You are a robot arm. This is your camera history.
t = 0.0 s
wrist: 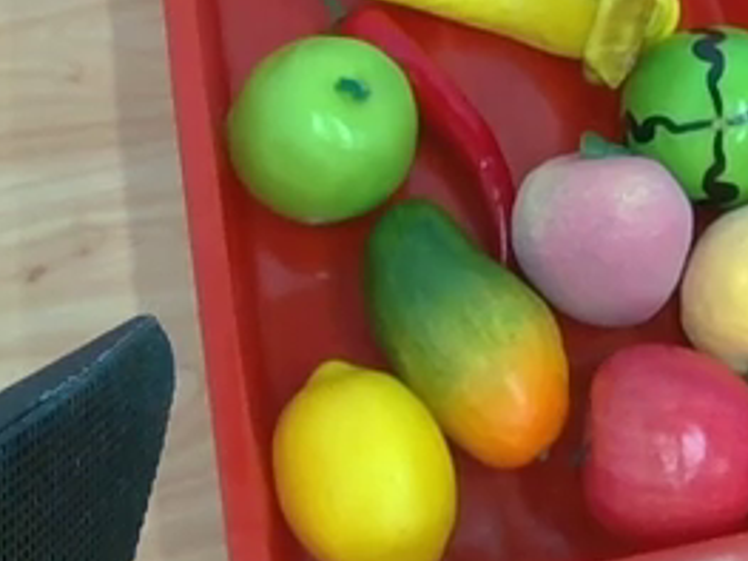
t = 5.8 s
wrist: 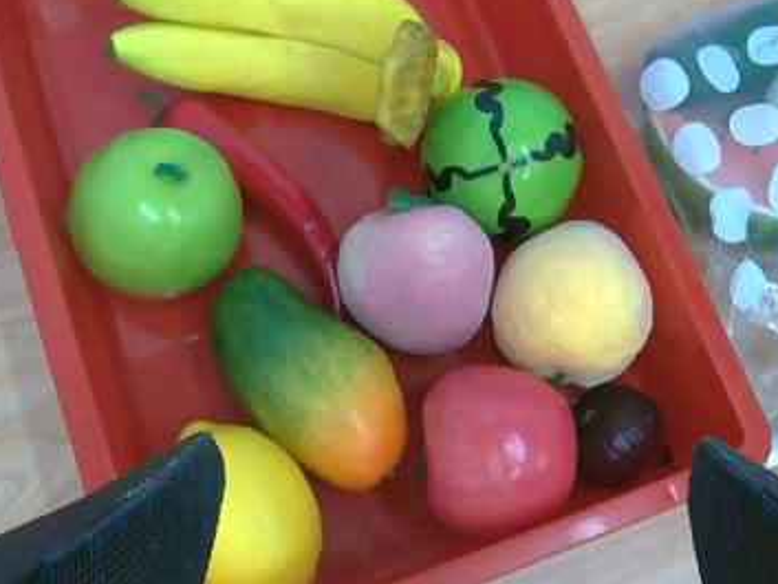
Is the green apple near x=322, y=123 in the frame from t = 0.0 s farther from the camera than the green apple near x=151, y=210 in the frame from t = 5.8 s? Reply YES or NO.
YES.
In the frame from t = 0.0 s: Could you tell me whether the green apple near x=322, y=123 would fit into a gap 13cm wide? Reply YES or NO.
YES.
